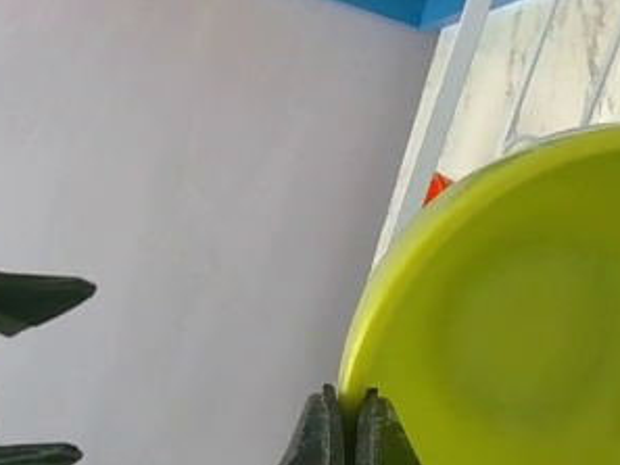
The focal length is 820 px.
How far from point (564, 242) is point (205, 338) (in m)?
0.721

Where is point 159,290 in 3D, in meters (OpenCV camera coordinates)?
(-0.156, 0.062, 0.864)

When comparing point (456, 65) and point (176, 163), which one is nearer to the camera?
point (456, 65)

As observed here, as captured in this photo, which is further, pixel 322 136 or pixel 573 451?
pixel 322 136

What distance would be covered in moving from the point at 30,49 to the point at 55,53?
23 millimetres

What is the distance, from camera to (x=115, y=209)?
84.4 cm

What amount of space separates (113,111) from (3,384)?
304 mm

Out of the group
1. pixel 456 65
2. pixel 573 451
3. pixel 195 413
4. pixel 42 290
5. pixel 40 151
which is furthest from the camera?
pixel 195 413

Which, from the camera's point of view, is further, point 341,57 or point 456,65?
point 341,57

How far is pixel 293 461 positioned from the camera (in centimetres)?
10.8

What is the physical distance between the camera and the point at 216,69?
837 mm

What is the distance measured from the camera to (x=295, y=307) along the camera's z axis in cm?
89.0

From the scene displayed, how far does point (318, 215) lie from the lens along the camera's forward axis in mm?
877

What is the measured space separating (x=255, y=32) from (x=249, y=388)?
37.6cm

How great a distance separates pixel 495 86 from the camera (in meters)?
0.619

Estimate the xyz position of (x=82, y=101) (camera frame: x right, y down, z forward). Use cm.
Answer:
(-22.0, -12.6, 82.2)

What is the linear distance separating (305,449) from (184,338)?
2.559ft

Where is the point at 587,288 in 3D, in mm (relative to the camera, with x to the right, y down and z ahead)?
(67, 14, 192)

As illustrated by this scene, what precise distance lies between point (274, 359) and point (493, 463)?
717mm

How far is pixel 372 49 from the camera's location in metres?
0.857

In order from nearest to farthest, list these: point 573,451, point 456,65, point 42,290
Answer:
point 573,451, point 456,65, point 42,290

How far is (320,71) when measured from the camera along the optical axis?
853mm

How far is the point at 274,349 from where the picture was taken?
89.3 cm
